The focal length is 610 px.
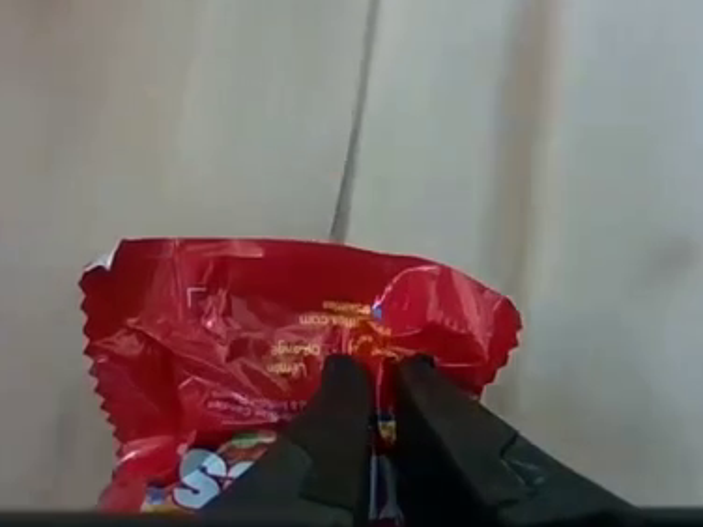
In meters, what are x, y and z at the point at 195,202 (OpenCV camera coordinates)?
(-0.035, -0.014, 0.134)

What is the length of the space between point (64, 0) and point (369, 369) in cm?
11.2

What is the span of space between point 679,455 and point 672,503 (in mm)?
11

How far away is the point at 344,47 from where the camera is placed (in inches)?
5.61

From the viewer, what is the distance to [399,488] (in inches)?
3.57

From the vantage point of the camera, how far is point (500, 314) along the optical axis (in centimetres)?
11.3

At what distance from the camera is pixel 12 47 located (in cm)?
13.7

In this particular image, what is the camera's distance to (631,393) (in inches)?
5.31

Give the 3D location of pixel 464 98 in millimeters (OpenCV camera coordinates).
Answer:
(26, -38, 143)

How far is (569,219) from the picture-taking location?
5.50 inches

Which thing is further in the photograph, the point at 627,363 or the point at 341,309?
the point at 627,363

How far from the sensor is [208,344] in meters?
0.107

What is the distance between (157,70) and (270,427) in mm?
86

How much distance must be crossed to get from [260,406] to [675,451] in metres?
0.093

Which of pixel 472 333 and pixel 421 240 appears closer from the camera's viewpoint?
pixel 472 333

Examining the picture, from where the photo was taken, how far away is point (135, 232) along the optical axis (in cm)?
13.2

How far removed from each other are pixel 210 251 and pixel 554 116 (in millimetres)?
86

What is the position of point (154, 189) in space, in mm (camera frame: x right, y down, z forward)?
(-44, -16, 134)

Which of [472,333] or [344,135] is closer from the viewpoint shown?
[472,333]

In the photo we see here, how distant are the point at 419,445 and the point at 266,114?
0.287 feet

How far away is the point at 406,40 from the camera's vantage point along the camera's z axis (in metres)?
0.144
